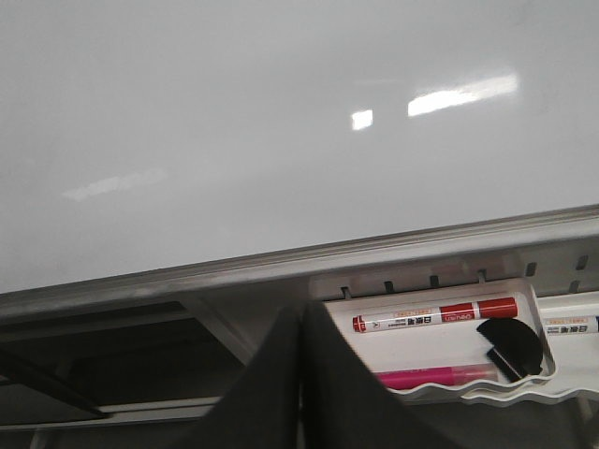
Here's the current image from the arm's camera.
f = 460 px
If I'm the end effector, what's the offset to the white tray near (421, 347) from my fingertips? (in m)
0.110 to the right, 0.187 down, 0.247 forward
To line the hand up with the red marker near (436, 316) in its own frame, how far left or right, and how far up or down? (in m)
0.126 to the right, 0.165 down
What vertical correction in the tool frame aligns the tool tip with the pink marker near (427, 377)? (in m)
0.203 down
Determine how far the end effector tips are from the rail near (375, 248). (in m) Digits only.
0.185
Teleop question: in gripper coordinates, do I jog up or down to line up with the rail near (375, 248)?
down
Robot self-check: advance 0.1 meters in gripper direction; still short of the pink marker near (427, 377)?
yep
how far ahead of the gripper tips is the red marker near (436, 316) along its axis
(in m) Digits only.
0.262
